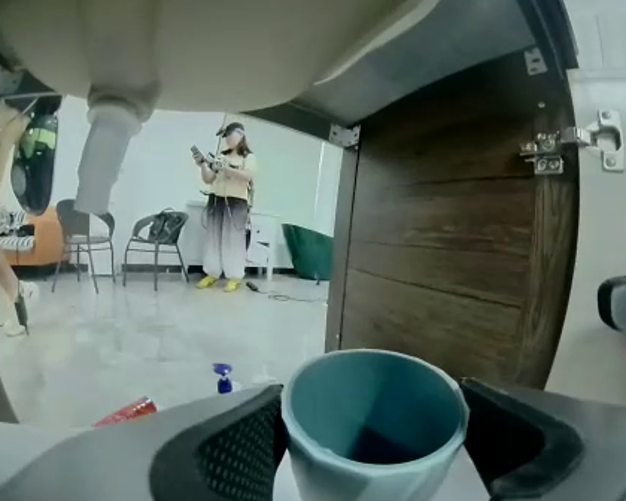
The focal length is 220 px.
Estimate the distance between the camera and the wooden panel at column 455, row 242.
Answer: About 25.0 cm.
Estimate the distance between the camera and the person at column 227, row 212.
Answer: About 194.0 cm.
Estimate the distance between the camera and the spot at pixel column 395, row 295.
Answer: About 34.0 cm.
Estimate the distance between the camera and the spot at pixel column 285, row 103.
Answer: About 43.8 cm.
Estimate the distance between the camera and the spot at pixel column 449, row 76.
Answer: About 26.4 cm.
Estimate the distance between the camera and the spot at pixel column 561, row 383.
Answer: About 10.1 cm.
From the person at column 227, row 212, how far is the wooden panel at column 455, row 242?
Answer: About 194.4 cm.
i need the depth for the spot at pixel column 397, row 94
Answer: About 34.9 cm.
